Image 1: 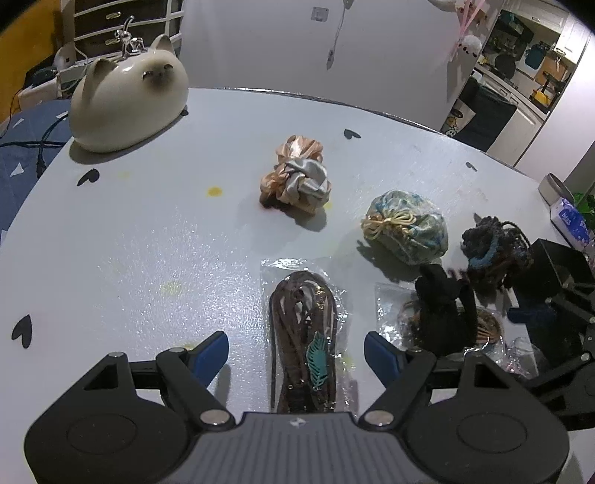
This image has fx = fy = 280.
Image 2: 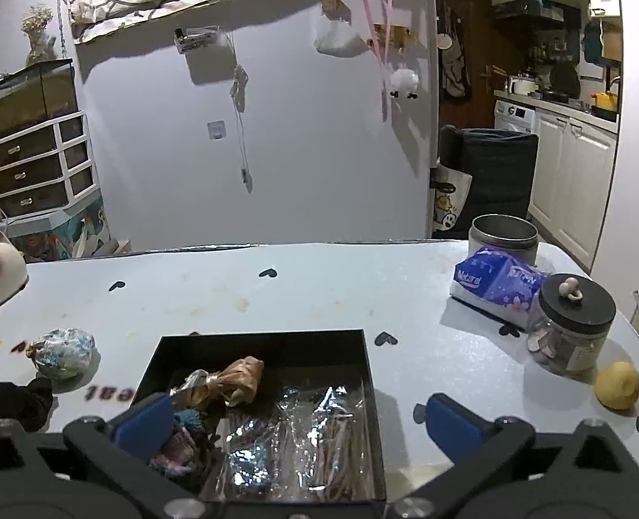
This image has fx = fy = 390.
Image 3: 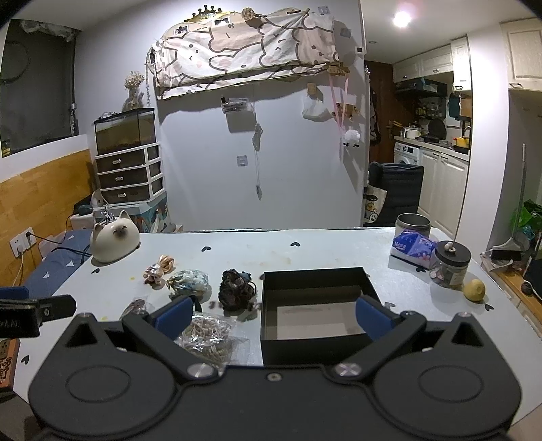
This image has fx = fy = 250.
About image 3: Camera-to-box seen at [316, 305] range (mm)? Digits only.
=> 483
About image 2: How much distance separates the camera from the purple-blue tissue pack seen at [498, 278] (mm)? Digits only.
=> 457
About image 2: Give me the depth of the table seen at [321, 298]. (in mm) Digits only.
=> 532
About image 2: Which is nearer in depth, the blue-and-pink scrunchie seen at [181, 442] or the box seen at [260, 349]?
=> blue-and-pink scrunchie
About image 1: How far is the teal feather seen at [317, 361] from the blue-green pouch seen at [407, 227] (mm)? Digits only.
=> 131
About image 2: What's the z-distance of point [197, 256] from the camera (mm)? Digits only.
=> 667
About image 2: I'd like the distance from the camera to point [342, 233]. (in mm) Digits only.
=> 1319
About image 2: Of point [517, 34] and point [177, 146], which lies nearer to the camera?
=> point [177, 146]
